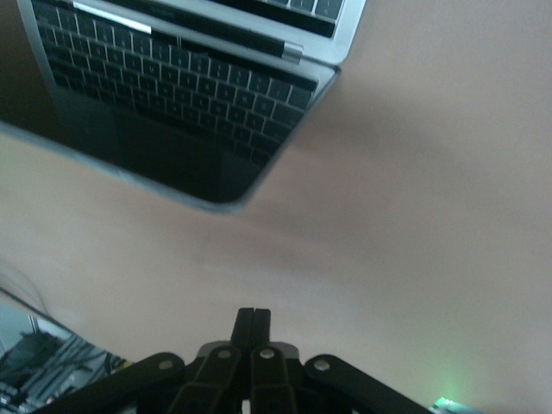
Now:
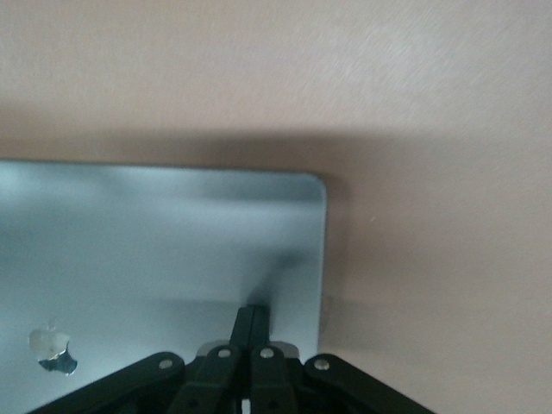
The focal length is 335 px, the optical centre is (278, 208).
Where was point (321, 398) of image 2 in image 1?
on the gripper
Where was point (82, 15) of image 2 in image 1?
out of view
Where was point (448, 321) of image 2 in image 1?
out of view
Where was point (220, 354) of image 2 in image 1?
on the gripper
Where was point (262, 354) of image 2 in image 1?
on the gripper
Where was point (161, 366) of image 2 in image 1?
on the gripper
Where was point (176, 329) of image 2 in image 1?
out of view
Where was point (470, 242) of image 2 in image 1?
out of view
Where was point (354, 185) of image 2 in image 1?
out of view
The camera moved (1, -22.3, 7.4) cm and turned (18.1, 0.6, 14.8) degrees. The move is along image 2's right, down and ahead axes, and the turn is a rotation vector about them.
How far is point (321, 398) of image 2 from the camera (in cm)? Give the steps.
Match in image 1: it moves with the camera, so can't triangulate
Depth by eye ≈ 10.4 cm
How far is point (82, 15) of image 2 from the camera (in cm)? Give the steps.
Match in image 1: out of view, so can't triangulate
Depth by eye ≈ 14.8 cm
